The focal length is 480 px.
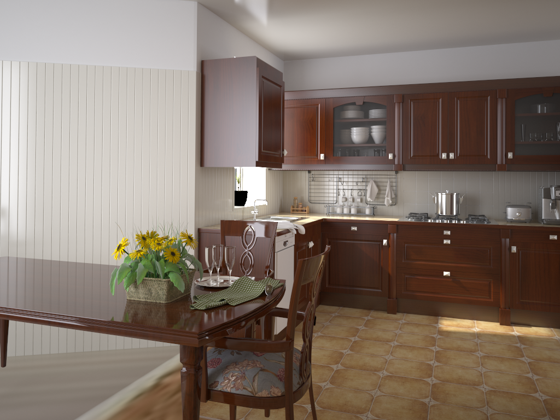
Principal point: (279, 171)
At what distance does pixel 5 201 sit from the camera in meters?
3.18

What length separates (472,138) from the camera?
4.16 metres

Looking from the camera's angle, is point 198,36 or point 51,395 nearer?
point 51,395

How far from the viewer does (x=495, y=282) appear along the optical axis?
397 centimetres

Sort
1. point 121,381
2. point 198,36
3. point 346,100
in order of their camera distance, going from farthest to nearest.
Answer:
point 346,100, point 198,36, point 121,381

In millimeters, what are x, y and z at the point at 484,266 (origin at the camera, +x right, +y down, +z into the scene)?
(1697, 790, 4006)

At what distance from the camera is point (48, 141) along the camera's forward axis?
3245 mm

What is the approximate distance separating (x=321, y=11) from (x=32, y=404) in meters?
3.12

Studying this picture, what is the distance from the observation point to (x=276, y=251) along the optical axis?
3339 mm

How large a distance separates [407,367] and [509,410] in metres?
0.67

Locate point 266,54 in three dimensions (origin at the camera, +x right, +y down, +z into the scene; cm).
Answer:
(-13, -115, 477)

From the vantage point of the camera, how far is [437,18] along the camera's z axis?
3.80 meters

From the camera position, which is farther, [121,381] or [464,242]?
[464,242]

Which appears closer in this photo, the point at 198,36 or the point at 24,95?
the point at 24,95

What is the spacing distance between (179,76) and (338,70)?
2115 mm

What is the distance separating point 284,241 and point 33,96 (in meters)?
1.98

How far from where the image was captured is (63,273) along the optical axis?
2.13 m

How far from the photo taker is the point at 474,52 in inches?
181

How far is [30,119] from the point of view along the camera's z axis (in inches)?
127

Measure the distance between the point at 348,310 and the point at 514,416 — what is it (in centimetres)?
197

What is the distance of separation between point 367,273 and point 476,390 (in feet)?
5.54

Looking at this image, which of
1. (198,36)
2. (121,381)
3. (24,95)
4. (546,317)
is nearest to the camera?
(121,381)

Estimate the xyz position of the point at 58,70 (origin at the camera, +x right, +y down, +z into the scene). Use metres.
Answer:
(-1.49, -0.68, 3.26)
